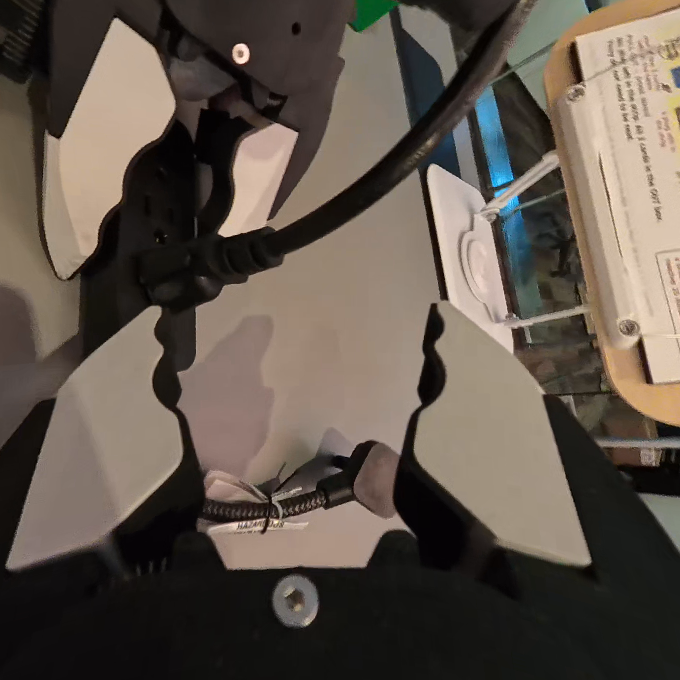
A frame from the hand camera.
| viewer distance to the spot at <394, 279> | 0.346 m |
| closest between the spot at <561, 230> and the spot at <267, 109> | the spot at <267, 109> |
| camera depth of the spot at <516, 190> | 0.442 m |
| the spot at <189, 583> depth from viewpoint | 0.052 m |
| the spot at <409, 210> depth from viewpoint | 0.389 m |
| the spot at <70, 38> camera distance | 0.103 m |
